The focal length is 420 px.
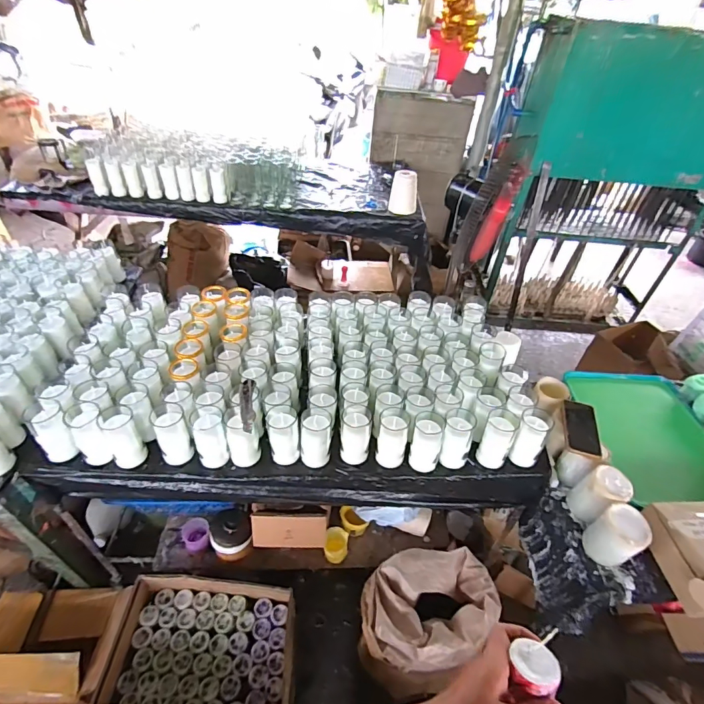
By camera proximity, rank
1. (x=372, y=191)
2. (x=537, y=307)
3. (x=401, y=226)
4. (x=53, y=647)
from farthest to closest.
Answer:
(x=537, y=307)
(x=372, y=191)
(x=401, y=226)
(x=53, y=647)

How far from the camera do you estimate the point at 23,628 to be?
3.707 ft

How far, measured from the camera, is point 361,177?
89.48 inches

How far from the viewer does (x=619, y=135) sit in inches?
72.22

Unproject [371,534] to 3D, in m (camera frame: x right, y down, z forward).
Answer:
(0.062, 0.563, 1.273)

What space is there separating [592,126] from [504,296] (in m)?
0.92

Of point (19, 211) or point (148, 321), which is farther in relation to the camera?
point (19, 211)

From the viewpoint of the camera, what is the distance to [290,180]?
194.8cm

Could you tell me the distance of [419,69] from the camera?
7.253 feet

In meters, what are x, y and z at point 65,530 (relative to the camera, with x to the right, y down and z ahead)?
(-0.723, 0.452, 1.043)

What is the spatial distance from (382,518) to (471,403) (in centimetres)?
49.0

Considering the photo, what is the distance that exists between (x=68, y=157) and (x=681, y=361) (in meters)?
2.96

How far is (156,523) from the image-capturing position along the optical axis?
1.46 meters

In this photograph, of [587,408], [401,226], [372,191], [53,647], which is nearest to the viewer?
[587,408]

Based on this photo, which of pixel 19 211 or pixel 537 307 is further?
pixel 537 307

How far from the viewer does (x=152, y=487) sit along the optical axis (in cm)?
90.7

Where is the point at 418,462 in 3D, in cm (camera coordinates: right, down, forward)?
(15.0, 24.9, 92.9)

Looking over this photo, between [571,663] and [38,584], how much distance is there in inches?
62.76

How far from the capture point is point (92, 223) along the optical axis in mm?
2358

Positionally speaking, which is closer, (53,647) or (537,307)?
(53,647)

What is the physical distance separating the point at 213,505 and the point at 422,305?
864mm

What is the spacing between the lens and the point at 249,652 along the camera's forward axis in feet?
3.37

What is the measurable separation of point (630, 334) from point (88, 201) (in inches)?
103.70
